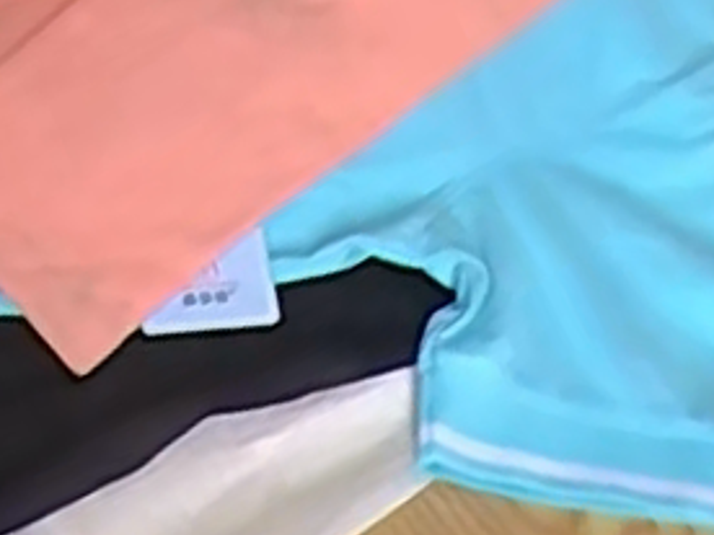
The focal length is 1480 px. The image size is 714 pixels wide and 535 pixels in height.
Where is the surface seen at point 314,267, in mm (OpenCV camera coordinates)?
(-15, 0, 513)

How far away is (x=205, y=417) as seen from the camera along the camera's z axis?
461 millimetres

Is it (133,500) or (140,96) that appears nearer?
(133,500)

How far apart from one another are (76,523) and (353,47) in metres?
0.22

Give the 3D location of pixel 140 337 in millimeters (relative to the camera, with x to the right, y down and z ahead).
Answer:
(-71, 23, 484)

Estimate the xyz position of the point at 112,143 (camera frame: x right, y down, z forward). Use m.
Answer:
(-0.085, -0.043, 0.512)

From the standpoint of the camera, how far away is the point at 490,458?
483 mm

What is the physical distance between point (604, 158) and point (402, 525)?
0.609 feet

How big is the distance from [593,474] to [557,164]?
0.13m

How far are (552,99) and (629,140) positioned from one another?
3.6 centimetres

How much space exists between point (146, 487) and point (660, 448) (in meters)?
0.17

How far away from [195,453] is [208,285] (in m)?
0.06

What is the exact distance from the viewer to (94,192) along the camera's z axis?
1.634ft

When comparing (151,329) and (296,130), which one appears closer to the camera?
(151,329)

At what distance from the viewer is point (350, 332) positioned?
1.644ft

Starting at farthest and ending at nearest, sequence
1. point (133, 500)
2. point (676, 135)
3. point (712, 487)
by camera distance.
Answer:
point (676, 135), point (712, 487), point (133, 500)

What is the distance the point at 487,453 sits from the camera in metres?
0.48

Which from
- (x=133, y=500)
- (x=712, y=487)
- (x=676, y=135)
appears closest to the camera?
(x=133, y=500)

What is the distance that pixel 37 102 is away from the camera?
0.51m

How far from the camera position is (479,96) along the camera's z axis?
56.6 centimetres

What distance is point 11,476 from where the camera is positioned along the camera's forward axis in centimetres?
44.3

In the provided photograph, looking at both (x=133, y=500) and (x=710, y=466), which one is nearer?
(x=133, y=500)

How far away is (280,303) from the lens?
506 mm
